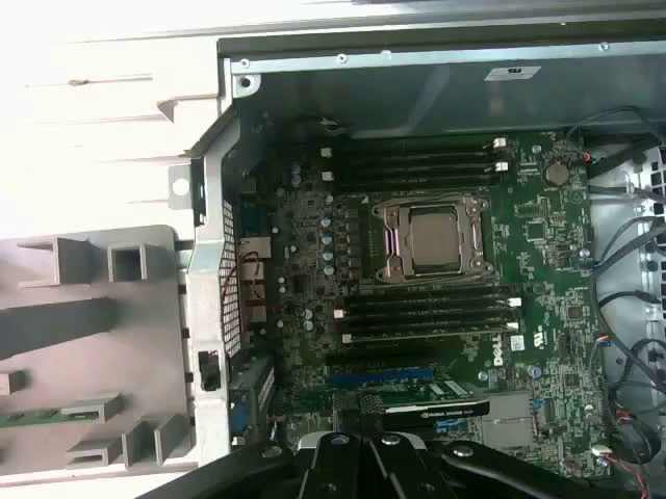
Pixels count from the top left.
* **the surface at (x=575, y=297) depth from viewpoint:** 35.9 cm
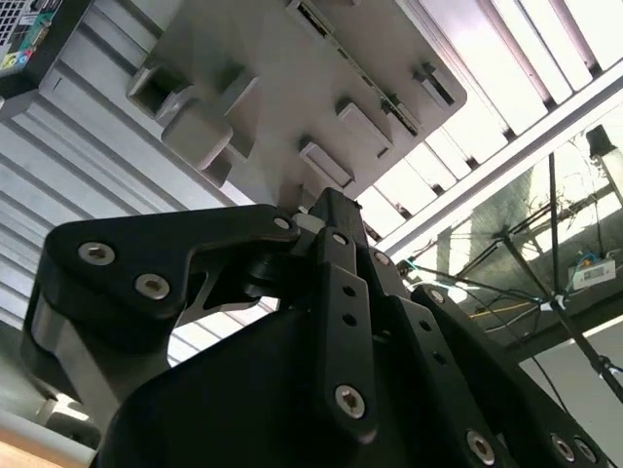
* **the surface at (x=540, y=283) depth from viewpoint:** 115.7 cm
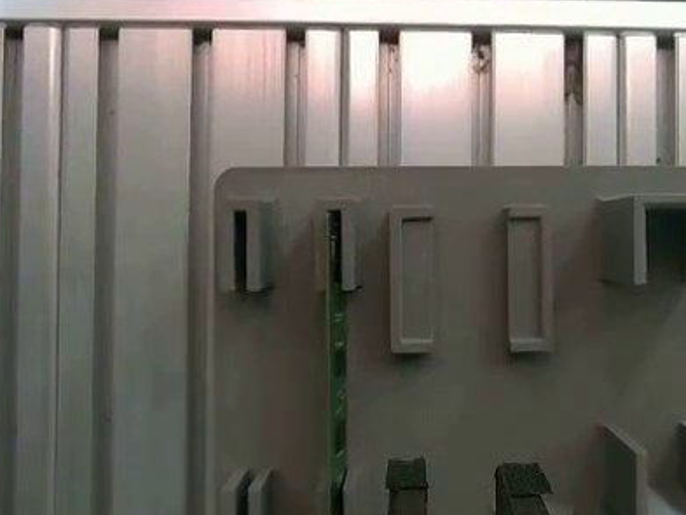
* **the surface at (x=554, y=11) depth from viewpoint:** 28.3 cm
